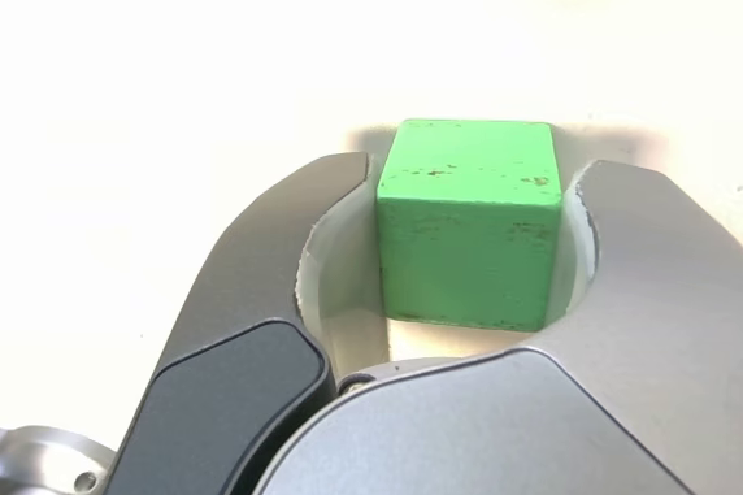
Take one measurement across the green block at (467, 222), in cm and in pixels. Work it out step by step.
True size ≈ 4.9 cm
Edges: (460, 326), (474, 120)
Apparent size = √((474 − 460)² + (326 − 120)²) = 206 px
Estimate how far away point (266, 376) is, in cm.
6.7
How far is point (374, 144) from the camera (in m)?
0.136
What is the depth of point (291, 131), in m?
0.141
